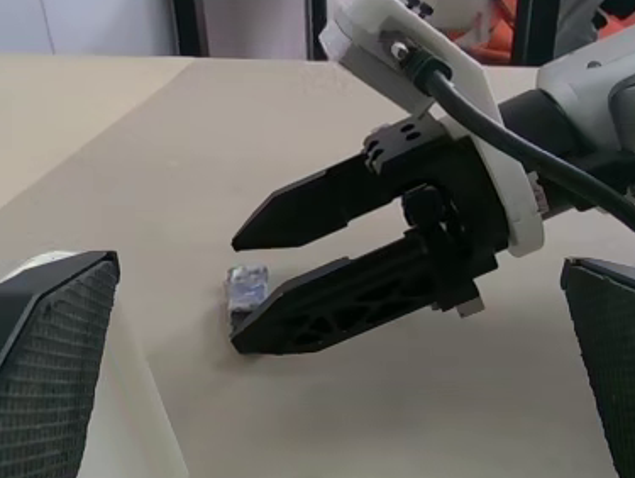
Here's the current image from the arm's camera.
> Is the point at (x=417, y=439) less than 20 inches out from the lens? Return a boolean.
True
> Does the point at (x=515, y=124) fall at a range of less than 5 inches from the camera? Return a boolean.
False
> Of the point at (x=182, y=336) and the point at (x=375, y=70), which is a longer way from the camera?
The point at (x=182, y=336)
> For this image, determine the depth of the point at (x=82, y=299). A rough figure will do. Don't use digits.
Three inches
